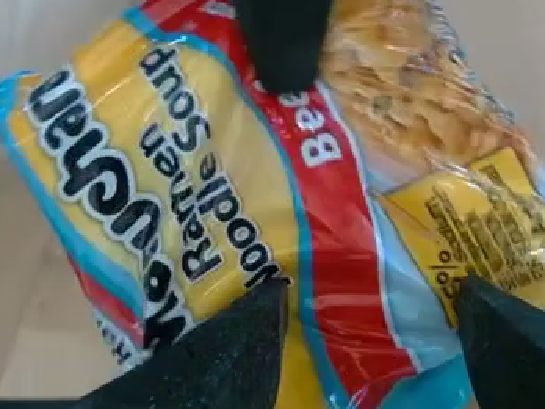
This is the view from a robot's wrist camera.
Estimate the distance between the camera and the point at column 267, row 358. Measure in millimetres. Format: JSON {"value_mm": 86}
Given the point at column 541, row 155 and the point at column 448, row 190, return the one closer to the camera. Format: JSON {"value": "point at column 448, row 190"}
How far away does the point at column 448, row 251 sit from the point where this was shot? Measure in millimetres. Format: JSON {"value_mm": 105}
Give me the depth of the point at column 328, row 44. Measure in millimetres. Format: JSON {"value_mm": 113}
From where this photo was taken, how far away is the point at column 335, row 113? Measure in millimetres. Format: JSON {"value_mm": 110}
Quick one: depth of the point at column 412, row 405? Measure in millimetres. Format: JSON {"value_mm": 113}
What's the as-the-crow-flies distance from the point at column 412, row 405 to the point at column 448, row 190? Measure in millimetres. Format: JSON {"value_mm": 50}
